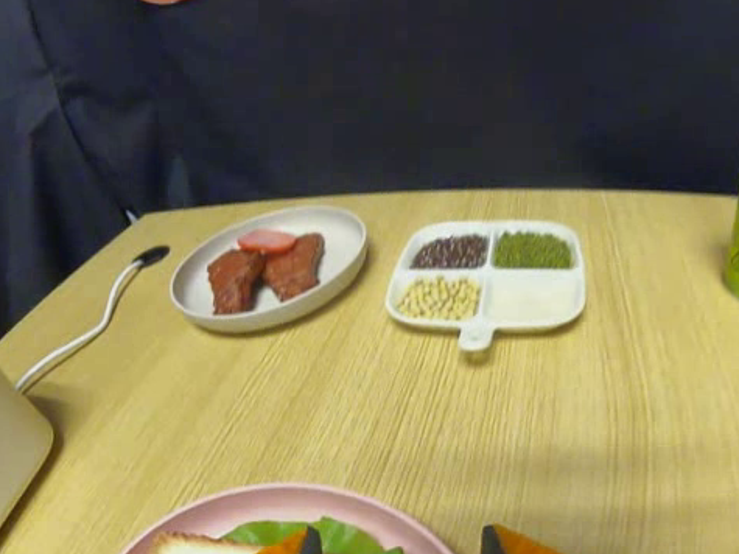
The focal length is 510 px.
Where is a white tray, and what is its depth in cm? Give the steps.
Pixel: (531, 299)
Edge pixels: (385, 289), (585, 282)
Apparent size = √((585 - 385)² + (289 - 282)²) = 200 px
True size ≈ 16.9 cm
Depth = focal length × true size / apparent size = 510 × 16.9 / 200 = 43.1 cm
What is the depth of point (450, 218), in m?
0.57
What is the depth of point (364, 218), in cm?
60.9
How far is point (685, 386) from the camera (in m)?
0.30
